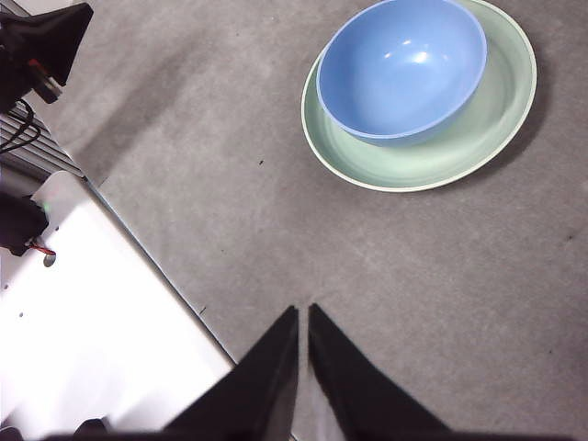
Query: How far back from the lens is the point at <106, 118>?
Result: 53.9 centimetres
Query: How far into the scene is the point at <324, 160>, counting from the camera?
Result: 38.4 centimetres
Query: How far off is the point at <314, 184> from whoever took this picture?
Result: 39.9 centimetres
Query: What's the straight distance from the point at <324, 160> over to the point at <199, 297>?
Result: 17.9 centimetres
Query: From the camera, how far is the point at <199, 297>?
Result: 40.2 centimetres
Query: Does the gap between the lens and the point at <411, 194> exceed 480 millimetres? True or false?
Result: false
